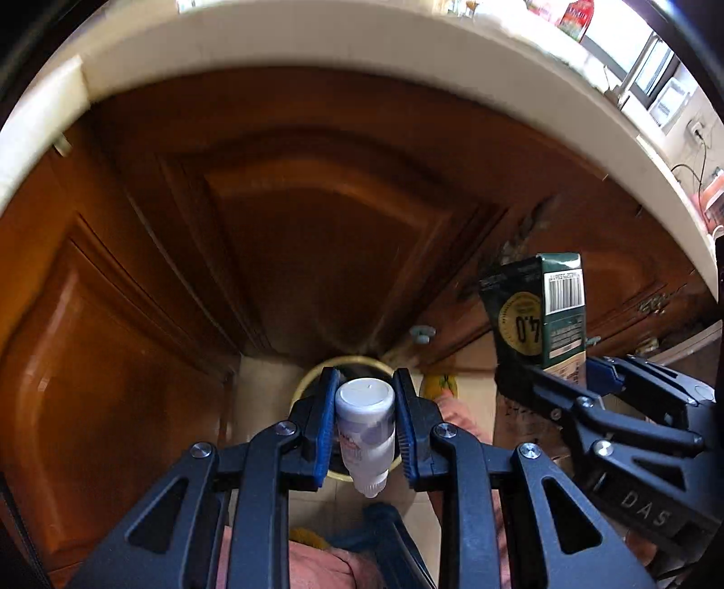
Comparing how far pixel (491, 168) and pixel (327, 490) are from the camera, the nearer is pixel (491, 168).
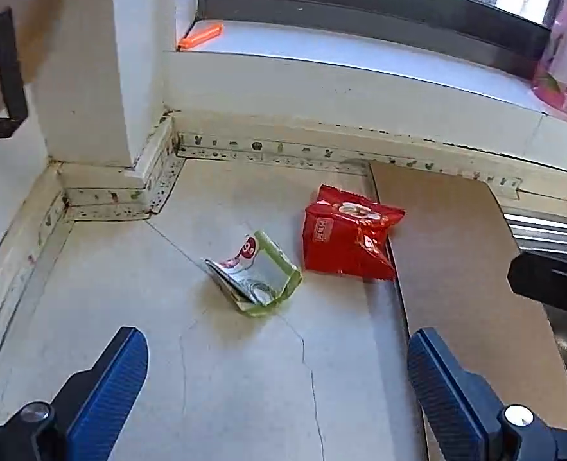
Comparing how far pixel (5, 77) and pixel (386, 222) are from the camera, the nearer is pixel (5, 77).
